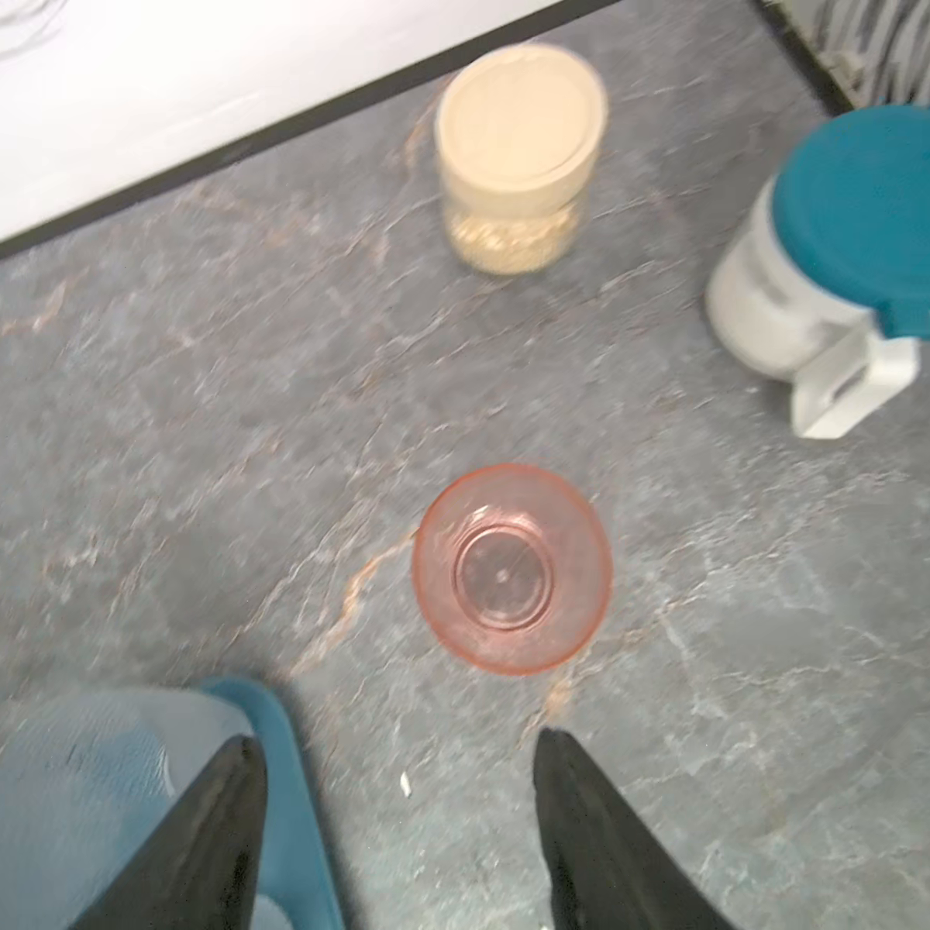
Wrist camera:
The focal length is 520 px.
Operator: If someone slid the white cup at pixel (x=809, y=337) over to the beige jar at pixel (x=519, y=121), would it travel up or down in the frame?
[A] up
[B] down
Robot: A
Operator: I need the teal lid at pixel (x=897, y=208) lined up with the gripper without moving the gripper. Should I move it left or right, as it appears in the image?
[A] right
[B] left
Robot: B
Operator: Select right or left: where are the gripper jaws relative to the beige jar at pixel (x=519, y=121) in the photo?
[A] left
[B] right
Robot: A
